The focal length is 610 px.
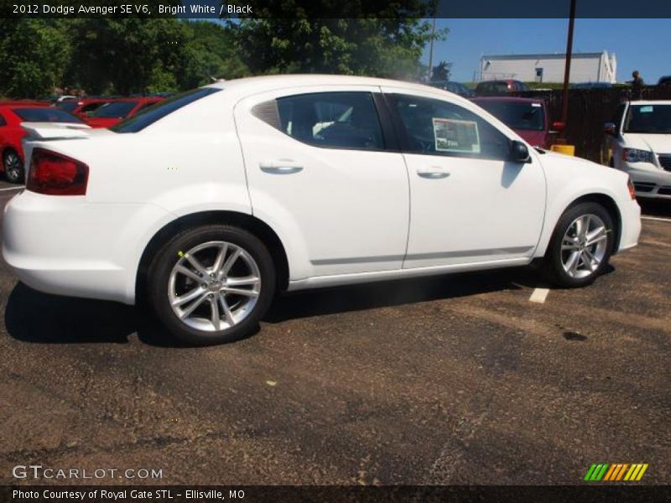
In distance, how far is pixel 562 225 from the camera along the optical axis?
184 inches

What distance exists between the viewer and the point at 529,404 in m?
3.02

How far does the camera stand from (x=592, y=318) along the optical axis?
427cm

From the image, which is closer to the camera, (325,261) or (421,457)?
(421,457)

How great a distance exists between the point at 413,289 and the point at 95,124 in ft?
31.0

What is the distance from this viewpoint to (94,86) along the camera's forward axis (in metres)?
32.3

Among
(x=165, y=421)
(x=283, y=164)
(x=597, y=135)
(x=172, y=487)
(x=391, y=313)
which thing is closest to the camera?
(x=172, y=487)

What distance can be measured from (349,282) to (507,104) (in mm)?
8326

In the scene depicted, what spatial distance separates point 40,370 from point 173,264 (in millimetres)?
887

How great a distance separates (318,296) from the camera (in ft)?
15.3

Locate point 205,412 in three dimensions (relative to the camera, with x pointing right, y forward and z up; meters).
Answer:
(-0.62, 2.88, -0.76)

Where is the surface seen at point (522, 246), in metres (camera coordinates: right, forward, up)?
(1.39, 4.53, 0.03)

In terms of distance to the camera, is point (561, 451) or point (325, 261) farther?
point (325, 261)

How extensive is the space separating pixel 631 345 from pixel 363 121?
2.20 meters

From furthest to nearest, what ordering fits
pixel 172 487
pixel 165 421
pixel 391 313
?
pixel 391 313 → pixel 165 421 → pixel 172 487

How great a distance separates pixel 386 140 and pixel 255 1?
12965mm

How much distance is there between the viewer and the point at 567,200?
463 cm

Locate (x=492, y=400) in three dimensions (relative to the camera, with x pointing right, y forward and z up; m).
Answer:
(0.79, 3.05, -0.75)

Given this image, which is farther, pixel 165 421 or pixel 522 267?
pixel 522 267

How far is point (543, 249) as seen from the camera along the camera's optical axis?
465 centimetres

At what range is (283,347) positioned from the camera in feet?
12.0

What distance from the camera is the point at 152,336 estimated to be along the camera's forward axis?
12.3 feet

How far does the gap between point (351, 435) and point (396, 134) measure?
6.80 ft
